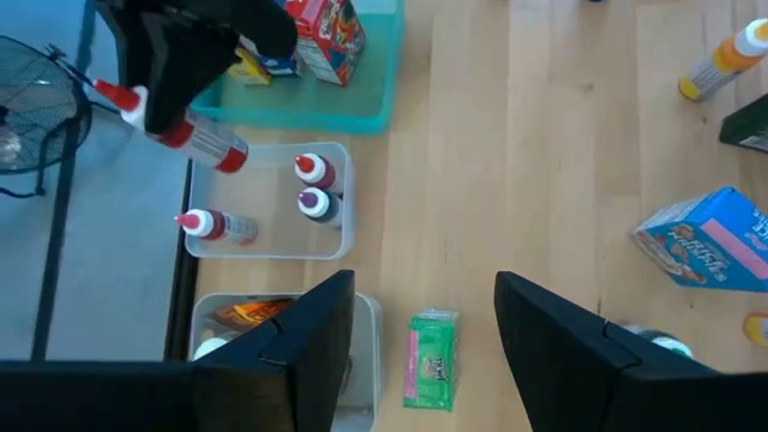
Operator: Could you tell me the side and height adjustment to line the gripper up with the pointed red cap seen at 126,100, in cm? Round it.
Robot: 19 cm left, 4 cm up
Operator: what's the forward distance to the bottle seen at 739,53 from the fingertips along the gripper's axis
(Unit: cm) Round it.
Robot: About 28 cm
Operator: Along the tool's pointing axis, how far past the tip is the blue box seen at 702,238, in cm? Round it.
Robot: About 18 cm
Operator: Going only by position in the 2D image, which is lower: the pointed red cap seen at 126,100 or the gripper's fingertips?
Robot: The gripper's fingertips
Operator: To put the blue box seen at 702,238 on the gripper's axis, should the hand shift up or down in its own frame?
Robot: Down
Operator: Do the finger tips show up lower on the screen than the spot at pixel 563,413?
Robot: No
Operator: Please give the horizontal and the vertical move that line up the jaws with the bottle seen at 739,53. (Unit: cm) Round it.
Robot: 30 cm right, 8 cm up
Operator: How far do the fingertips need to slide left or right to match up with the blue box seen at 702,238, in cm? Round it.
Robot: 24 cm right
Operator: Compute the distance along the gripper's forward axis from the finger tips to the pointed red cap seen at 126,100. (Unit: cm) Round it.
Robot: About 17 cm
